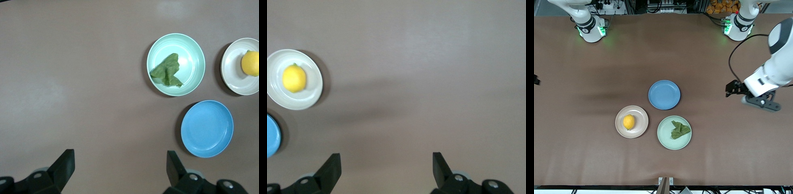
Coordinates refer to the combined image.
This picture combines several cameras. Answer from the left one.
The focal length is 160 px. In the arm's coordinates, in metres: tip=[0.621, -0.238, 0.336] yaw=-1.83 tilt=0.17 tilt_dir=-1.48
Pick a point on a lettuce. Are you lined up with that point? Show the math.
Lettuce: at (167, 72)
Where the gripper would land: (110, 115)
Offset right in the picture ≈ 0.180 m
Offset up in the picture ≈ 0.135 m
Picture right, in the arm's axes = (cos(yaw), sin(yaw)) = (cos(-1.83), sin(-1.83)) = (-0.256, -0.967)
Picture up, in the arm's axes = (-sin(yaw), cos(yaw)) = (0.967, -0.256)
Move = offset right · picture right + offset up · picture up = 0.180 · (-0.256, -0.967) + 0.135 · (0.967, -0.256) = (0.084, -0.209) m
New position = tip + move = (0.621, -0.238) + (0.084, -0.209) = (0.705, -0.447) m
Length of the move = √(0.084² + (-0.209)²) = 0.225 m
Lined up (within 0.02 m)? 0.225 ≥ 0.02, so no
